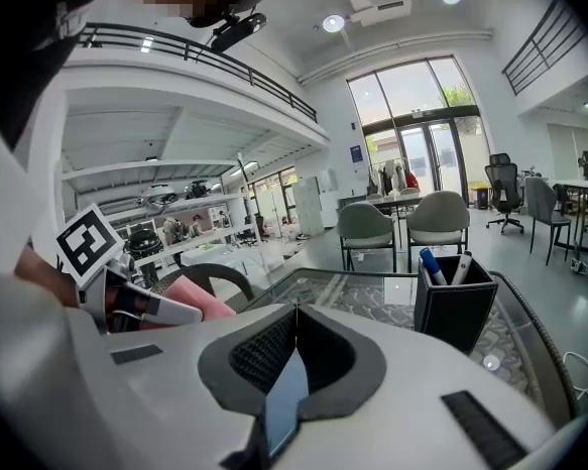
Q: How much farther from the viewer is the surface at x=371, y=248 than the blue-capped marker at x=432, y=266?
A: The surface at x=371, y=248 sits deeper in the scene than the blue-capped marker at x=432, y=266, by 1.06 m.
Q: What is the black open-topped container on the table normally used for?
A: It is normally used for keeping pens and markers upright and within reach.
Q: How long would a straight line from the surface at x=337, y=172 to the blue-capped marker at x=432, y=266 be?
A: distance from the surface at x=337, y=172 to the blue-capped marker at x=432, y=266 is roughly 4.73 m
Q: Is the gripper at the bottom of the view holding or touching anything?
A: It doesn't clearly hold any object; only a blue-grey strip shows between its black jaws.
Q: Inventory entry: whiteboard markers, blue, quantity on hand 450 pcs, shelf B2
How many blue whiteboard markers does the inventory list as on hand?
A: The inventory lists 450 pcs on hand.
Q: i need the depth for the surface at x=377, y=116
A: The surface at x=377, y=116 sits 3.35 m from the camera.
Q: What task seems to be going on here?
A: It looks like grippers are being used at a glass-topped table with a pen holder on it, but the exact task isn't clear.
